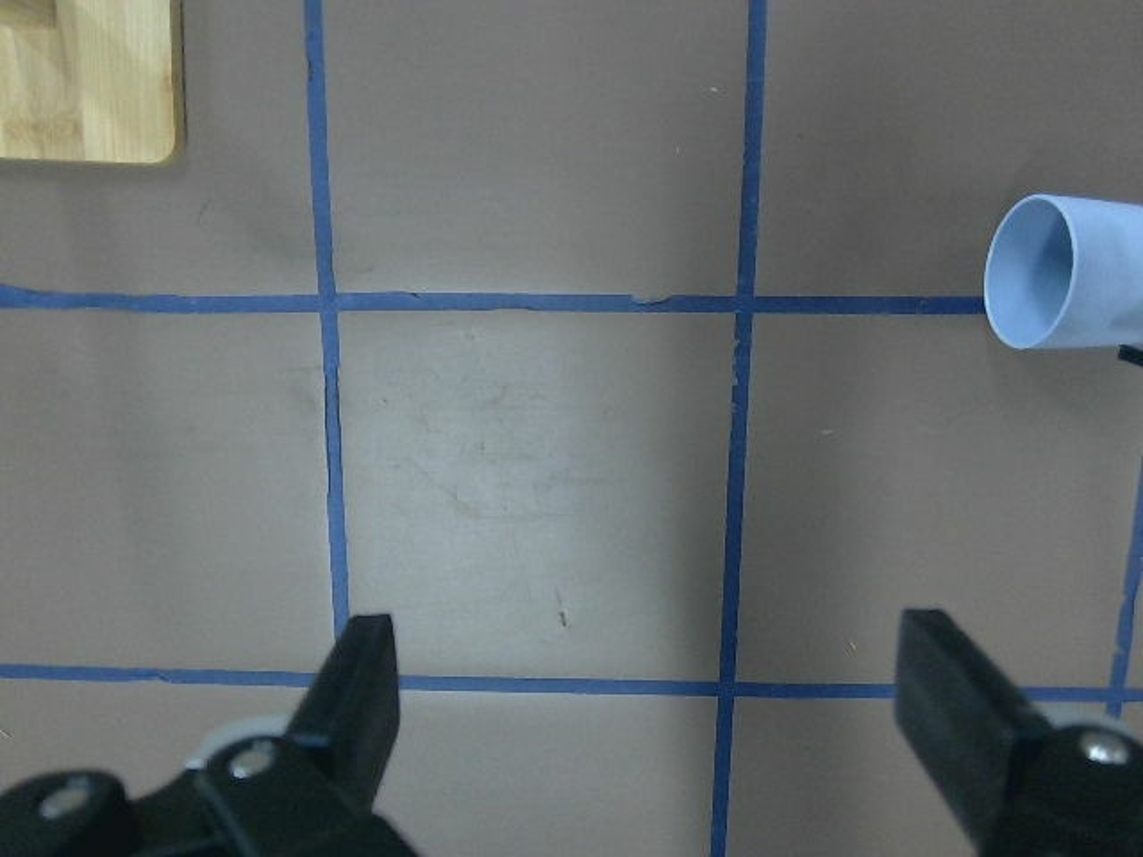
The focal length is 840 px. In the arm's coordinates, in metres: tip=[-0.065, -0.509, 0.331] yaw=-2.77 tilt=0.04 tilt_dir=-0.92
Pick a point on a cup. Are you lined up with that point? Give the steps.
Cup: at (1081, 290)
Where the gripper would land: (625, 396)
Error right in the picture ~ 0.215 m
Error up in the picture ~ 0.059 m
Picture right, in the arm's axes = (cos(yaw), sin(yaw)) = (cos(-2.77), sin(-2.77)) = (-0.932, -0.363)
Picture up, in the arm's axes = (-sin(yaw), cos(yaw)) = (0.363, -0.932)
Move = error right * picture right + error up * picture up = 0.215 * (-0.932, -0.363) + 0.059 * (0.363, -0.932) = (-0.179, -0.133) m
Goal = tip + move = (-0.065, -0.509) + (-0.179, -0.133) = (-0.244, -0.642) m
Length of the move = sqrt((-0.179)**2 + (-0.133)**2) = 0.223 m
Lined up (within 0.02 m)? 0.223 >= 0.02, so no
